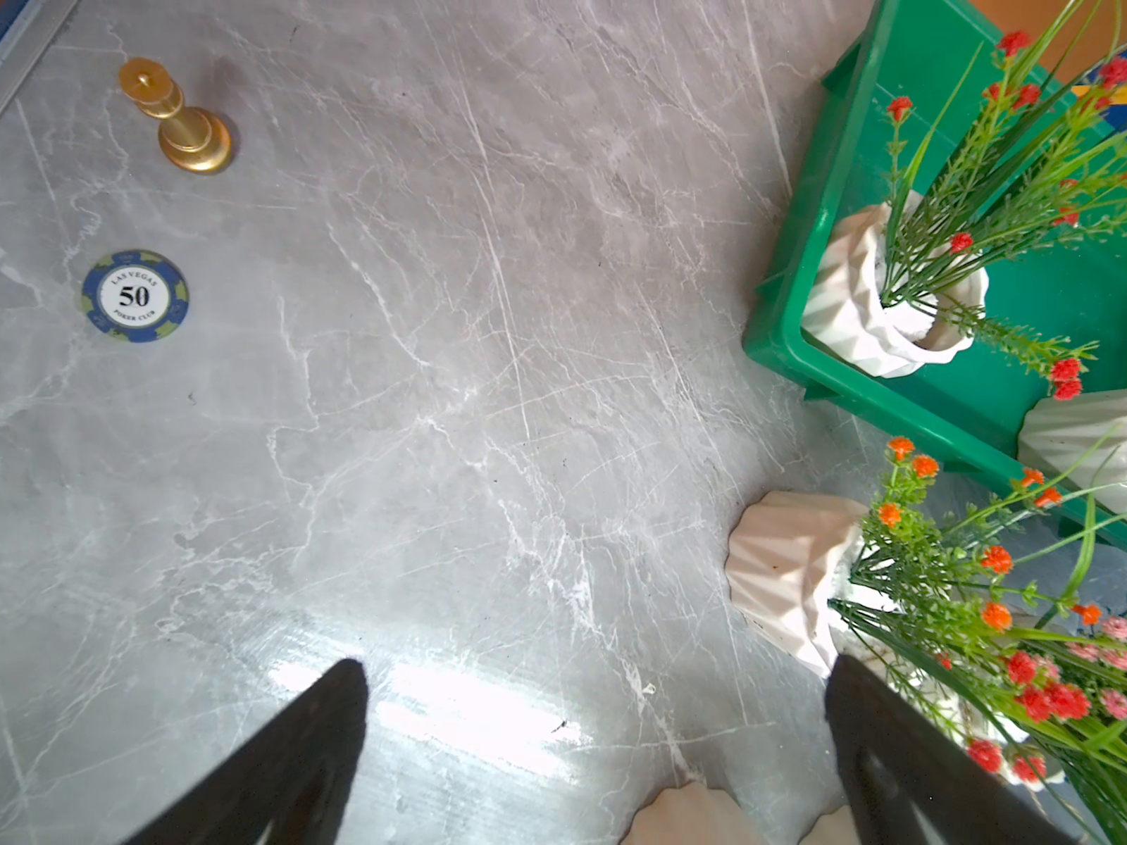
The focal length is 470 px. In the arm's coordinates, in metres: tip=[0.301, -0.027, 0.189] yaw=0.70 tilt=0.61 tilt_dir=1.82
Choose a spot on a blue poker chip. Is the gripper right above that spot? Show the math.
Blue poker chip: at (137, 294)
Where the gripper would land: (508, 538)
Gap right in the picture ~ -0.172 m
Gap up in the picture ~ 0.114 m
Picture right, in the arm's axes = (cos(yaw), sin(yaw)) = (cos(0.70), sin(0.70)) = (0.765, 0.644)
Picture up, in the arm's axes = (-sin(yaw), cos(yaw)) = (-0.644, 0.765)
Move = gap right * picture right + gap up * picture up = -0.172 * (0.765, 0.644) + 0.114 * (-0.644, 0.765) = (-0.205, -0.024) m
Goal = tip + move = (0.301, -0.027) + (-0.205, -0.024) = (0.096, -0.051) m
Distance to move = sqrt((-0.205)**2 + (-0.024)**2) = 0.206 m
Lined up (within 0.02 m)? 0.206 >= 0.02, so no
